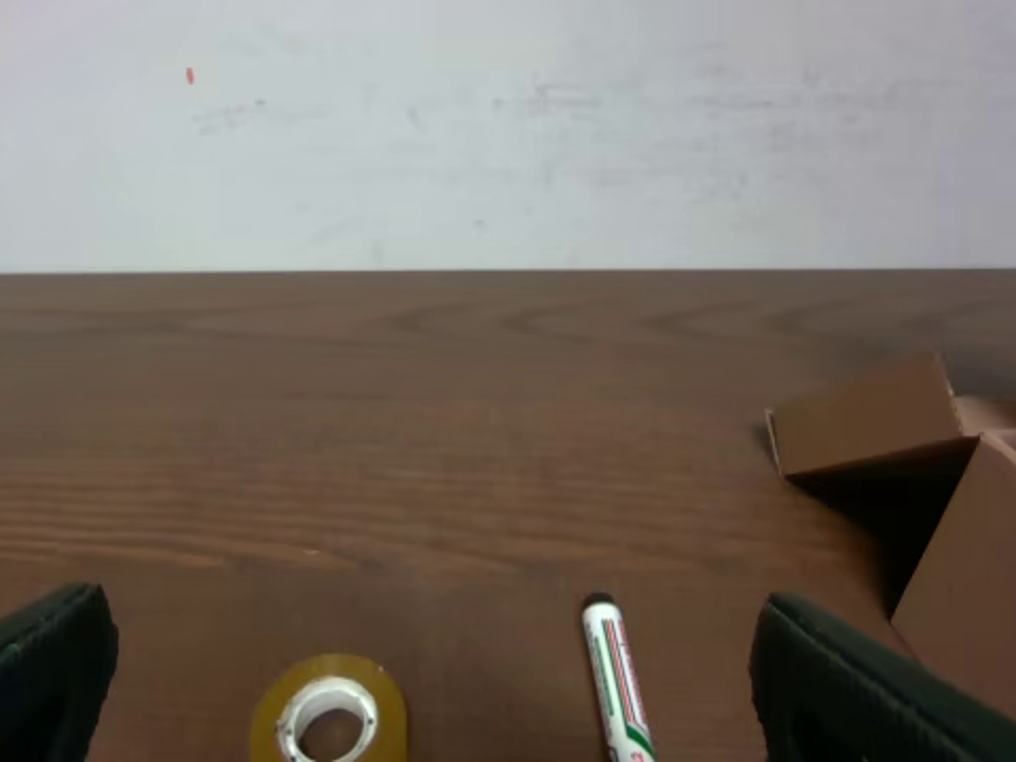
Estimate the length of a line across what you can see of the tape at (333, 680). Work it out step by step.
Actual size ≈ 5.3 cm
Opposite edges: (257, 708), (405, 708)
Size in the image = 405 - 257 = 148 px
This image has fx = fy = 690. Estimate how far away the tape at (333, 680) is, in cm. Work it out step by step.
Distance = focal length × actual size / size in the image = 690 × 5.3 / 148 = 24.7 cm
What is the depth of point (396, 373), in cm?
46.9
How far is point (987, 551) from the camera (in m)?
0.228
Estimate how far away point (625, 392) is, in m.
0.444
